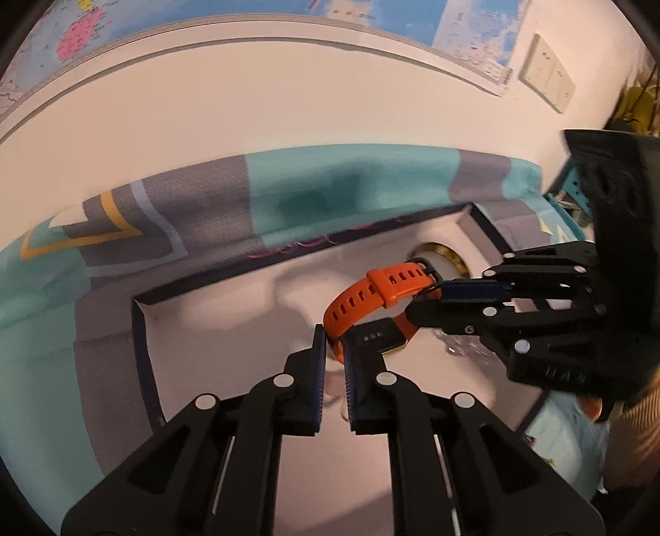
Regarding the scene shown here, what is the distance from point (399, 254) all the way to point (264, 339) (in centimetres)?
12.3

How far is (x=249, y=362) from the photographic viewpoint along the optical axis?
0.442 ft

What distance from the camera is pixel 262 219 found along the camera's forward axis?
215 millimetres

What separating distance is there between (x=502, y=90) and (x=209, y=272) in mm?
385

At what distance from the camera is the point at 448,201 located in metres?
0.318

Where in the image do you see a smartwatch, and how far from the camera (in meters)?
(371, 297), 0.106 meters

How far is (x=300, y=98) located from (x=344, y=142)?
0.064 metres

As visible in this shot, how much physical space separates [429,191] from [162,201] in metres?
0.283

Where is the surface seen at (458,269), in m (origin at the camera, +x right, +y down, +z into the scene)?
(0.111, 0.003, 0.203)

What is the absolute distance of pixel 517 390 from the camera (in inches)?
5.93

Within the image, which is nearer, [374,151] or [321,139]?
[321,139]

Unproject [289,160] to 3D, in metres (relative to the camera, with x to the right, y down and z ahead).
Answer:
(-0.035, -0.085, 0.191)

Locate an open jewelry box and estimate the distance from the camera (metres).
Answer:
[141,330], 0.110 metres

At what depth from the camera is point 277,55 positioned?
12.7 centimetres

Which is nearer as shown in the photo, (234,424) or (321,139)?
(234,424)

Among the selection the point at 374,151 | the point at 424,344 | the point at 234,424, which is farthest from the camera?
the point at 374,151

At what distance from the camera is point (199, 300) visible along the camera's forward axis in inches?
5.55

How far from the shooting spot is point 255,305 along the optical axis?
0.155m

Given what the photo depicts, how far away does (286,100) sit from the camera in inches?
6.29
